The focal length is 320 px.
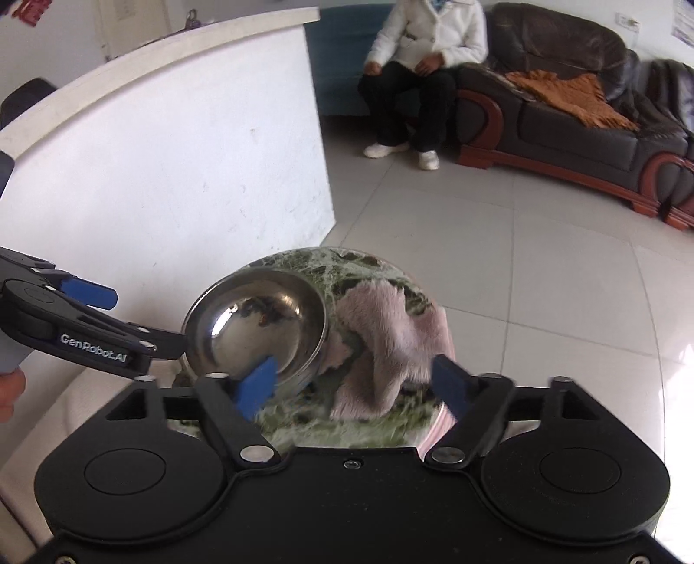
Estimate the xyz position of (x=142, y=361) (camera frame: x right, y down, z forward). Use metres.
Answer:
(-0.115, 0.042, 0.147)

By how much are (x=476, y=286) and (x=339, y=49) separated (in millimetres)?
1628

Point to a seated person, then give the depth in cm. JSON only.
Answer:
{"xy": [417, 64], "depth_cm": 124.2}

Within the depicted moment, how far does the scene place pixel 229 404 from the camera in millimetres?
74

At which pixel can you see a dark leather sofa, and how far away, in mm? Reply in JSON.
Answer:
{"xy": [585, 113], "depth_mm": 1006}

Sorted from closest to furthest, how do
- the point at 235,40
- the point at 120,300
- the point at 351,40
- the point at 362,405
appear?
the point at 362,405, the point at 120,300, the point at 235,40, the point at 351,40

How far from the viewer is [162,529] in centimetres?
3.2

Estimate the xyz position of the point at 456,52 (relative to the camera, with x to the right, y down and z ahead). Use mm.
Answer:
(470, -1050, 1137)

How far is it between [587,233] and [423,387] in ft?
4.108

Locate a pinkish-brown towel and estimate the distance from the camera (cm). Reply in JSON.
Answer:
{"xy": [390, 342], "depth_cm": 23.4}

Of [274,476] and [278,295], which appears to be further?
[278,295]

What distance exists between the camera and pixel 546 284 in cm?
92.8

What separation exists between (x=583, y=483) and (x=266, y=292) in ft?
0.847

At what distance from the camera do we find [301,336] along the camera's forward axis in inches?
9.59

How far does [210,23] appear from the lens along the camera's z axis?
15.59 inches

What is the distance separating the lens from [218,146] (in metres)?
0.592

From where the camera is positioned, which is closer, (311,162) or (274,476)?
(274,476)

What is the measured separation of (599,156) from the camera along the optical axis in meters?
1.065

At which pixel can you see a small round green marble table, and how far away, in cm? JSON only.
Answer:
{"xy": [347, 264], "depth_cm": 36.4}

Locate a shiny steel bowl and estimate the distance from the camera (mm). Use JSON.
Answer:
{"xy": [256, 329], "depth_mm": 255}

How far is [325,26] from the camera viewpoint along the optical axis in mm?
1588

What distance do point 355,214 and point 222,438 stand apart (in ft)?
4.082
